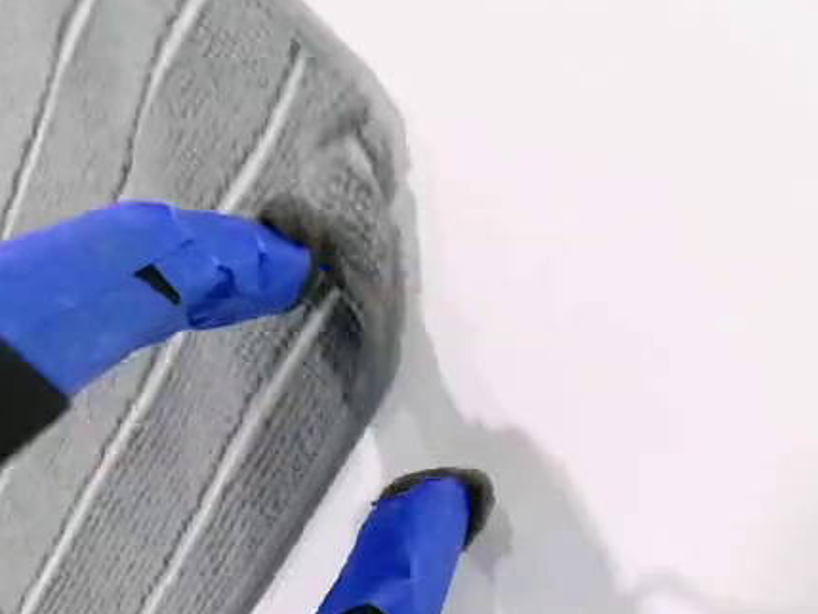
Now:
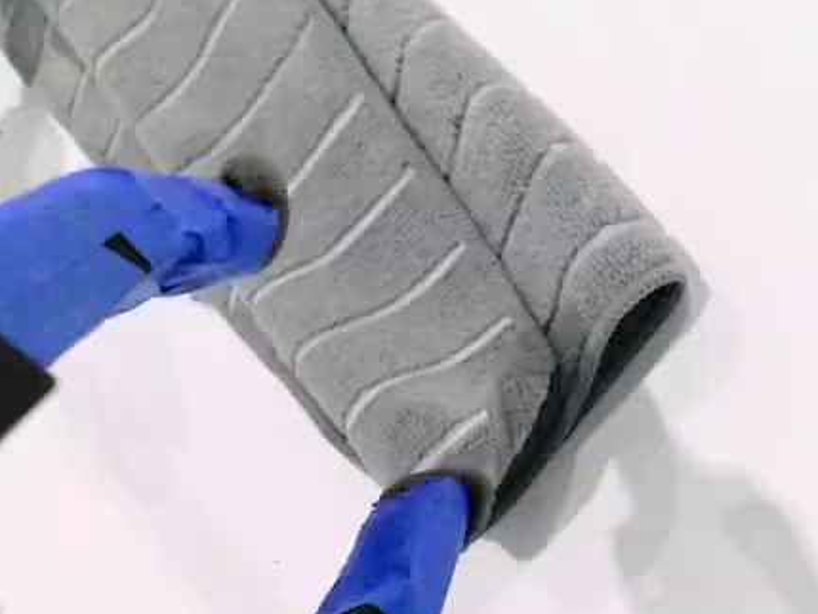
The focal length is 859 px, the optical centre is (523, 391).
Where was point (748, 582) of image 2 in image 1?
out of view
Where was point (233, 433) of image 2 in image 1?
out of view
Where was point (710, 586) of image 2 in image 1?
out of view
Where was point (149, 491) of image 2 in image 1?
out of view
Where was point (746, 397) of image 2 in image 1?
out of view
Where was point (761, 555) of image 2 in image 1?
out of view
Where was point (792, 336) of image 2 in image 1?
out of view
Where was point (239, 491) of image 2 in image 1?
out of view
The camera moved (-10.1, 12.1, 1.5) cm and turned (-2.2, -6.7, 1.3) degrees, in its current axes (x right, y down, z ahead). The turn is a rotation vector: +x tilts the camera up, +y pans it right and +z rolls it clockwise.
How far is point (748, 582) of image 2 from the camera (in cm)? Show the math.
Match in image 1: out of view, so can't triangulate
Depth ≈ 20.2 cm
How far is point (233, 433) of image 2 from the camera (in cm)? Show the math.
Match in image 1: out of view, so can't triangulate
Depth ≈ 29.3 cm
